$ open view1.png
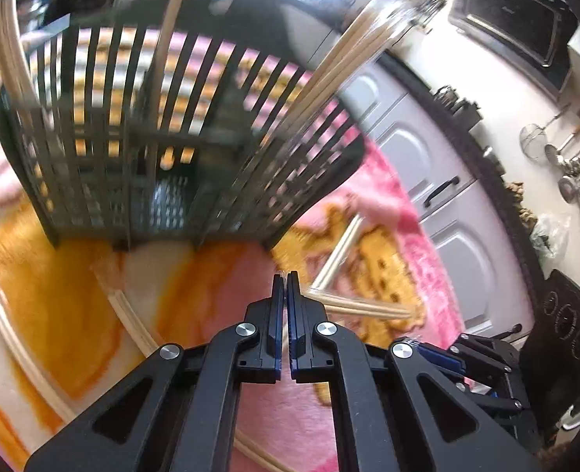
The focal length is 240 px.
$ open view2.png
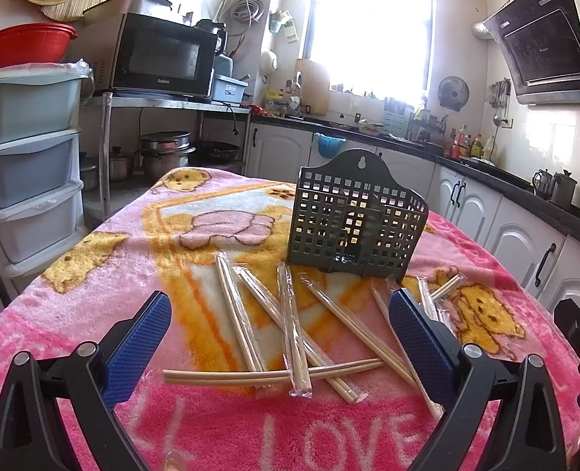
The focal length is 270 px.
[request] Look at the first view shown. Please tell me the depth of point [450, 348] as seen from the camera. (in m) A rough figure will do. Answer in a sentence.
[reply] That's 0.13 meters.
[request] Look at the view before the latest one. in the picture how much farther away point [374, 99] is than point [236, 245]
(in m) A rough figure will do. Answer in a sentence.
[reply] The gap is 0.59 meters.
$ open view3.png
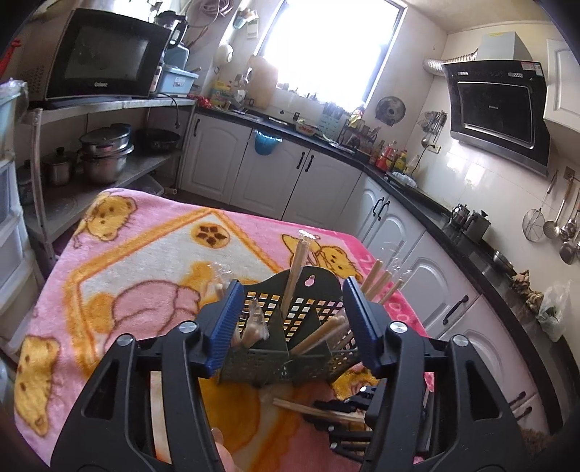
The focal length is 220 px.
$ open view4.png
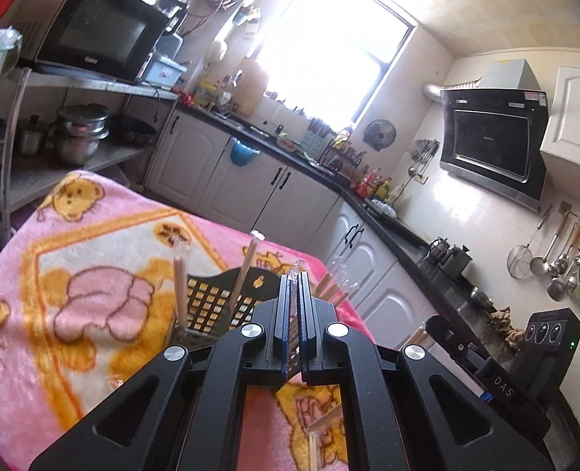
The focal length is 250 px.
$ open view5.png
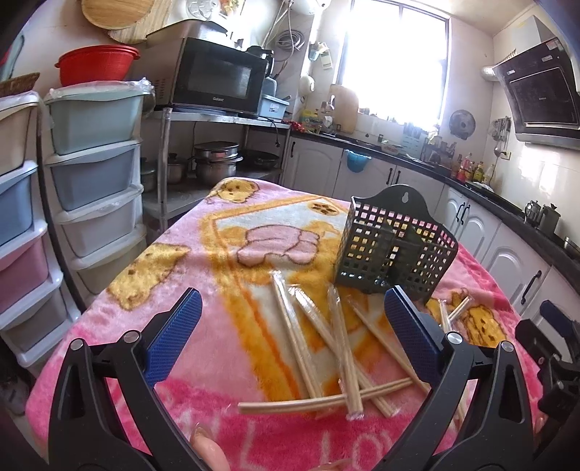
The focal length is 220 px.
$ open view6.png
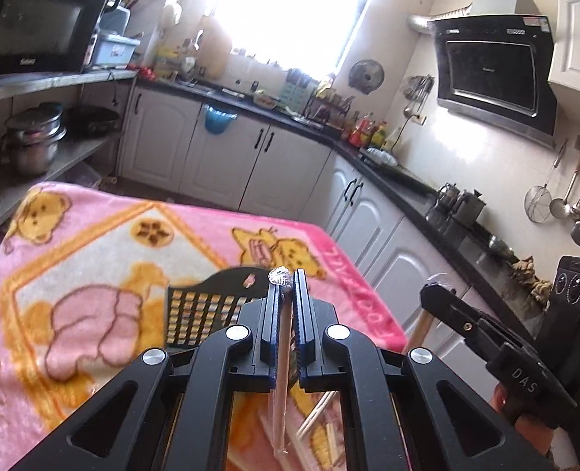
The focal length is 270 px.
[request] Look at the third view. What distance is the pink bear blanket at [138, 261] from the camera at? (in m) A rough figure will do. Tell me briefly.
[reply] Roughly 0.33 meters.
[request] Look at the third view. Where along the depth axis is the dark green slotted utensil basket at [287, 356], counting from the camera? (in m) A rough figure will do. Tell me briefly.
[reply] Estimated at 0.20 meters.
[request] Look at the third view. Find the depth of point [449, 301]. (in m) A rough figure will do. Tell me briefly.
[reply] About 0.59 meters from the camera.
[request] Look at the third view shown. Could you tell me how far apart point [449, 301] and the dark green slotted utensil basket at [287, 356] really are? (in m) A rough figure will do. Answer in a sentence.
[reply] That's roughly 0.68 meters.
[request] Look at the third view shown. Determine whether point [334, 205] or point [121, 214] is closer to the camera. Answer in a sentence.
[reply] The nearer one is point [121, 214].
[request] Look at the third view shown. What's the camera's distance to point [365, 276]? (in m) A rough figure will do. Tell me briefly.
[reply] Roughly 0.57 meters.
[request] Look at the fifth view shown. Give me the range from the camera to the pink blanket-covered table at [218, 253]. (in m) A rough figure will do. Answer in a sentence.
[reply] The camera is 0.33 meters from the pink blanket-covered table at [218, 253].
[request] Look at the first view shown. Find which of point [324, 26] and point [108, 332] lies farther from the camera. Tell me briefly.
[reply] Looks like point [324, 26].
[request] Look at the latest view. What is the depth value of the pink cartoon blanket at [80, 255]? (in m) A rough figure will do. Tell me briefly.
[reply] Maybe 0.35 meters.
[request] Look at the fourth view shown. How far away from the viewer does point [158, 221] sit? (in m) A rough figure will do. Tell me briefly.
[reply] Approximately 0.51 meters.
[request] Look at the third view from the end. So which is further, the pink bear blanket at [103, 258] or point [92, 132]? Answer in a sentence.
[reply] I'd go with point [92, 132].
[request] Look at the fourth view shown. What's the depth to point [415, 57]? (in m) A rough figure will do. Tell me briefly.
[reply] Around 1.70 meters.
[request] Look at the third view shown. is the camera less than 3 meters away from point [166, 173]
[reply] yes
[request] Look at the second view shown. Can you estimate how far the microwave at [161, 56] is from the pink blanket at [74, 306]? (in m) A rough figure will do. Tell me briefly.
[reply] Straight line: 0.81 meters.
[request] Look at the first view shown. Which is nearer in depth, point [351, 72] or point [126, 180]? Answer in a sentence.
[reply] Point [126, 180] is closer.
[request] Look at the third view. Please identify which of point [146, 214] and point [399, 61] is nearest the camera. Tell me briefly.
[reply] Point [146, 214].
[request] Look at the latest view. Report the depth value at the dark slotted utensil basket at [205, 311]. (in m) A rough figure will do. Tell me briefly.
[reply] Maybe 0.28 meters.
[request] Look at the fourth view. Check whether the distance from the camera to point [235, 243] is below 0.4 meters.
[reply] no
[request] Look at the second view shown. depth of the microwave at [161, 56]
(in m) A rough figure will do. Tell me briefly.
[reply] Around 0.64 meters.
